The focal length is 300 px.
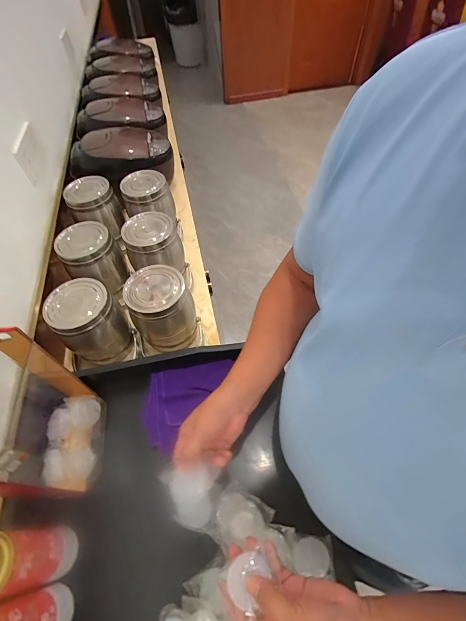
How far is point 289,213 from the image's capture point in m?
2.250

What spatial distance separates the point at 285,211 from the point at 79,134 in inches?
60.73

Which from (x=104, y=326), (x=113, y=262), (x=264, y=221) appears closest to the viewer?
(x=104, y=326)

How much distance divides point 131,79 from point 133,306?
1.343 meters

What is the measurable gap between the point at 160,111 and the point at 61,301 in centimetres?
98.4

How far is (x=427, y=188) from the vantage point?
19.1 centimetres

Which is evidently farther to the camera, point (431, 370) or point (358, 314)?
point (358, 314)

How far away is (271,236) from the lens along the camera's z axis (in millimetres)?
2081

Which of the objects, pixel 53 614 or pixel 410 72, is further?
pixel 53 614

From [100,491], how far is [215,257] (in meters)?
1.661

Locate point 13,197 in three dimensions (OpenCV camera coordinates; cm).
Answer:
(-56.7, -29.4, 76.5)

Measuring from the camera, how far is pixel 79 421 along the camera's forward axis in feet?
1.687

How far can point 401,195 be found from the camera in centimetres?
20.6

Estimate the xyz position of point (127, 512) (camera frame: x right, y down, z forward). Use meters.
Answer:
(-0.205, 0.391, 0.571)

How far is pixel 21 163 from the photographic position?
758 mm

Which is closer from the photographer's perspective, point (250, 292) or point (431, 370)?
point (431, 370)

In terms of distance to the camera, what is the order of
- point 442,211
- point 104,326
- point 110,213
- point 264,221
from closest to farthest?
point 442,211
point 104,326
point 110,213
point 264,221

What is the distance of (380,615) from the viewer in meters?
0.293

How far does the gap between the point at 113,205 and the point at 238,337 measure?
3.320ft

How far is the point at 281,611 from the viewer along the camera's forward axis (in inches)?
11.46

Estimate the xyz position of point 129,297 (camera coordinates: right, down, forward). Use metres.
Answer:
(-0.209, -0.026, 0.598)

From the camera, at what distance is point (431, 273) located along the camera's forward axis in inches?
7.52

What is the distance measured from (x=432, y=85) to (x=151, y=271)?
21.62 inches
